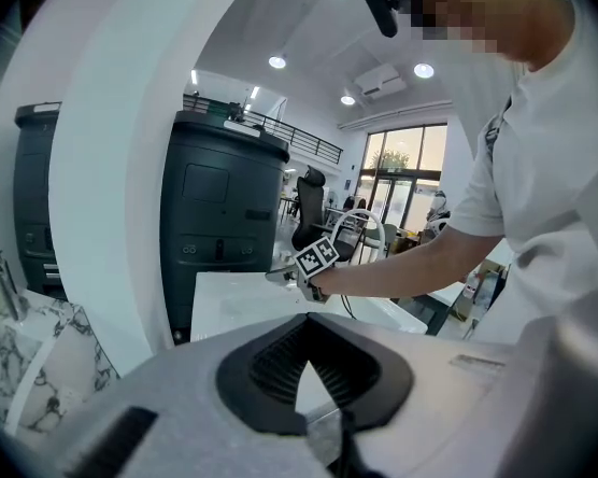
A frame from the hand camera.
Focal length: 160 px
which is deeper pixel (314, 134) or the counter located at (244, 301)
pixel (314, 134)
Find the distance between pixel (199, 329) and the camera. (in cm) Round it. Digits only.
30
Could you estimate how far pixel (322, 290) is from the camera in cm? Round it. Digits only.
40
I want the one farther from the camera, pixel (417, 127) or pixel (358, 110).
pixel (358, 110)
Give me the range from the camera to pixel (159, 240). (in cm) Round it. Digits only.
44
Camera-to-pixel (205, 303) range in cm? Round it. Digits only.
40
